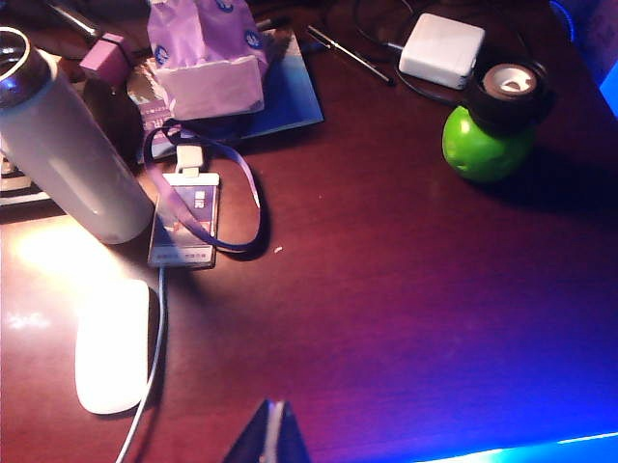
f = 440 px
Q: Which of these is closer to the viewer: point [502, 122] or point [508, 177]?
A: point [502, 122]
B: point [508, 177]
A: A
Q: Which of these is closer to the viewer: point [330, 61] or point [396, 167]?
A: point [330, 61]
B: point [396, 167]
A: B
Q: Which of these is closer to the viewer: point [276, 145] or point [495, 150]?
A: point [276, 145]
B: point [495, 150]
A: B
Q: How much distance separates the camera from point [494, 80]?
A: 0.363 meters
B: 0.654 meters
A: A
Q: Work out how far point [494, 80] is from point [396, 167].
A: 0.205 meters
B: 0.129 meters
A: B
